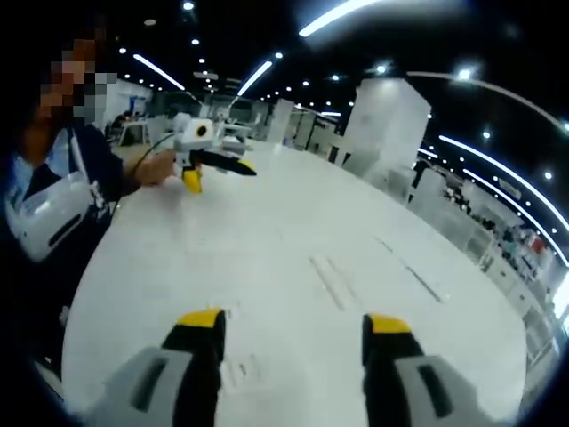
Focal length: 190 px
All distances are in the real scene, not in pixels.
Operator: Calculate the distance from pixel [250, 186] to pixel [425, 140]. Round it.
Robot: 544 centimeters
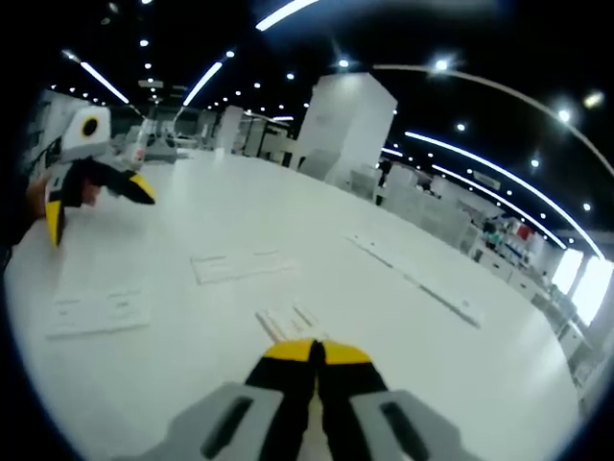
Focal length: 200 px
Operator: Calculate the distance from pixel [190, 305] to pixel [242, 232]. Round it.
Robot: 13 centimeters
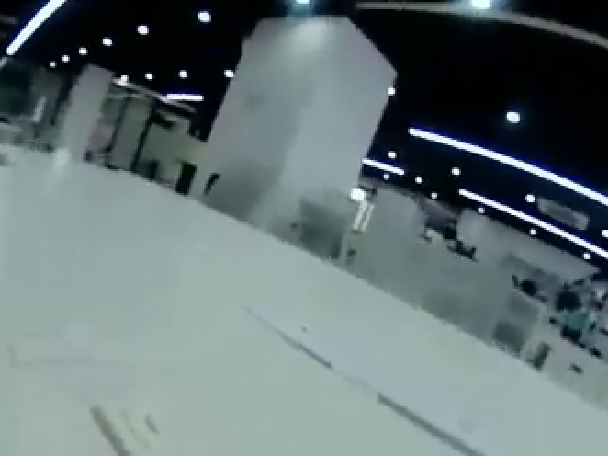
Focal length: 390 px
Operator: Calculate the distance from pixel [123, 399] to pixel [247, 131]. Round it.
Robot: 312 centimeters
